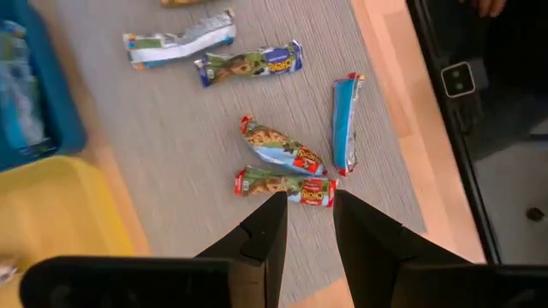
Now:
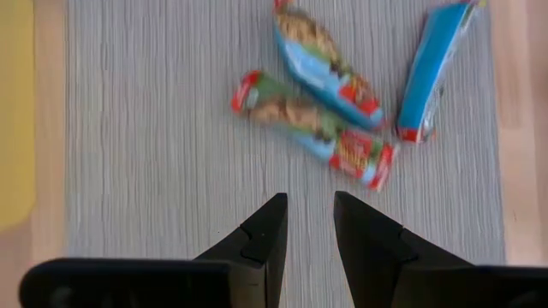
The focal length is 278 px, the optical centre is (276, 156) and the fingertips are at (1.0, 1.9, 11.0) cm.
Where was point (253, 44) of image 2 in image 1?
[234, 148]
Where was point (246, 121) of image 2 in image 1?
[246, 199]
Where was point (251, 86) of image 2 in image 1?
[242, 179]
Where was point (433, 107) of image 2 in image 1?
[352, 147]
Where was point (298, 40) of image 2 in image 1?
[260, 143]
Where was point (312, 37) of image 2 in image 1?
[268, 138]
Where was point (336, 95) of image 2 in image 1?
[293, 165]
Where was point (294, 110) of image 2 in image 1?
[272, 185]
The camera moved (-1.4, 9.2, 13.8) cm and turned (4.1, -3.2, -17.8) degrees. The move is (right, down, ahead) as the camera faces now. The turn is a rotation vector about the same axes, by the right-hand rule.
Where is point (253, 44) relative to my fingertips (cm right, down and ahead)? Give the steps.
In image 1: (234, 148)
Lens distortion: small
With the camera's turn undone = (234, 148) rotated by (-4.1, 3.2, 17.8) degrees = (251, 158)
Disparity in y = 158 − 44 = 114 px
Pixels from centre = 158 − 156 = 2 px
Depth = (focal length × move down − pixels from centre × move ahead) ÷ disparity = (278 × 9.2 − 2 × 13.8) ÷ 114 = (2557.6 − 27.6) ÷ 114 = 2530 ÷ 114 = 22.2 cm
Right of the camera = (x − centre x) × depth ÷ focal length = (253 − 276) × 22.2 ÷ 278 = -1.8 cm
Down from the camera = (y − centre y) × depth ÷ focal length = (44 − 156) × 22.2 ÷ 278 = -8.9 cm
Offset = (right, down, depth) − fingertips = (-1.8, -8.9, 22.2) − (1.0, 1.9, 11.0) = (-2.8, -10.8, 11.2) cm
Between the fingers? no
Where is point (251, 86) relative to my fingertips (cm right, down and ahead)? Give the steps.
In image 1: (242, 179)
Lens distortion: small
With the camera's turn undone = (242, 179) rotated by (-4.1, 3.2, 17.8) degrees = (249, 190)
Disparity in y = 190 − 86 = 104 px
Pixels from centre = 190 − 156 = 34 px
Depth = (focal length × move down − pixels from centre × move ahead) ÷ disparity = (278 × 9.2 − 34 × 13.8) ÷ 104 = (2557.6 − 469.2) ÷ 104 = 2088.4 ÷ 104 = 20.1 cm
Right of the camera = (x − centre x) × depth ÷ focal length = (251 − 276) × 20.1 ÷ 278 = -1.8 cm
Down from the camera = (y − centre y) × depth ÷ focal length = (86 − 156) × 20.1 ÷ 278 = -5.1 cm
Offset = (right, down, depth) − fingertips = (-1.8, -5.1, 20.1) − (1.0, 1.9, 11.0) = (-2.8, -7.0, 9.1) cm
Between the fingers? no
